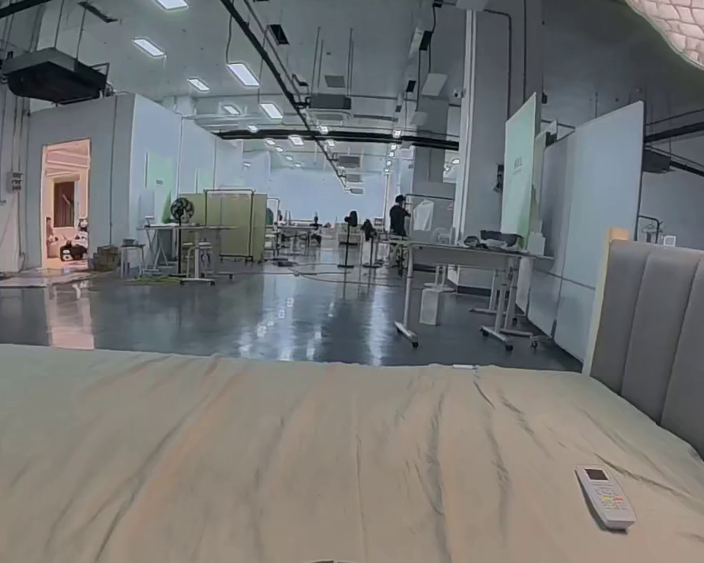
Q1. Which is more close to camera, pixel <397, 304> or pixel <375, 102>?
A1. pixel <397, 304>

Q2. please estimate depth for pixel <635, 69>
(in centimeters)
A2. 640 centimeters

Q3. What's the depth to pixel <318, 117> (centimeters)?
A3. 753 centimeters

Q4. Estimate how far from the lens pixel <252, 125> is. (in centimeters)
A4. 743 centimeters

